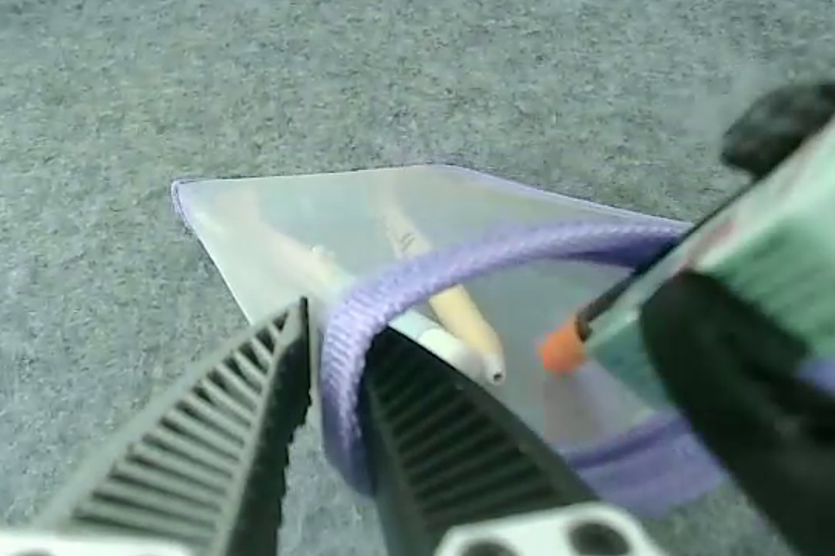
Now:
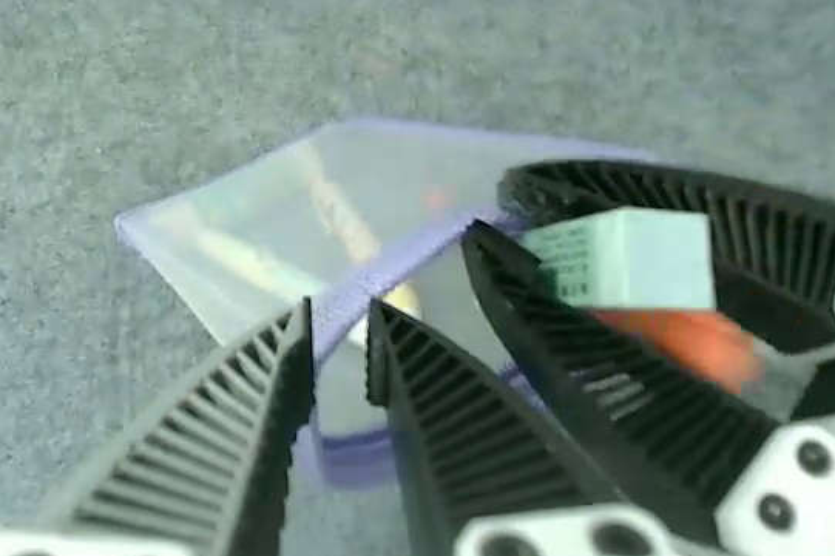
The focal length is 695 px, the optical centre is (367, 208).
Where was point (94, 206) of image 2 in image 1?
[129, 258]
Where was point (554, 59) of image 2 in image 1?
[611, 90]
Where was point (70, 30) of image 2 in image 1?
[110, 84]
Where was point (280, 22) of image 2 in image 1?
[319, 67]
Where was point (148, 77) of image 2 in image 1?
[186, 127]
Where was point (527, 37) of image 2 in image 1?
[579, 69]
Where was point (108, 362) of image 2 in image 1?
hidden
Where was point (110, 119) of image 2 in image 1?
[146, 170]
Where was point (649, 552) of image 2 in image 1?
on the gripper
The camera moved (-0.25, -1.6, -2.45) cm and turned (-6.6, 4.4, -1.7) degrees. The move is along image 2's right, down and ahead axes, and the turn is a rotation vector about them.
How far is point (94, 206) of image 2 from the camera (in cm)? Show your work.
Match in image 1: (129, 258)
Lens distortion: small
Without the rotation = (129, 258) rotated by (6.6, -4.4, 1.7) degrees = (68, 170)
Shift in y = 170 - 206 = -36 px
Pixels from centre = 170 - 208 = -38 px
Depth = (focal length × move down - pixels from centre × move ahead) / shift = (695 × (-1.6) - (-38) × (-2.45)) / (-36) = (-1112 - 93.1) / (-36) = -1205.1 / (-36) = 33.5 cm
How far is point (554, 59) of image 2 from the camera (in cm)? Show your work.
Match in image 1: (611, 90)
Lens distortion: small
Without the rotation = (611, 90) rotated by (6.6, -4.4, 1.7) degrees = (562, 16)
Shift in y = 16 - 59 = -43 px
Pixels from centre = 16 - 208 = -192 px
Depth = (focal length × move down - pixels from centre × move ahead) / shift = (695 × (-1.6) - (-192) × (-2.45)) / (-43) = (-1112 - 470.4) / (-43) = -1582.4 / (-43) = 36.8 cm
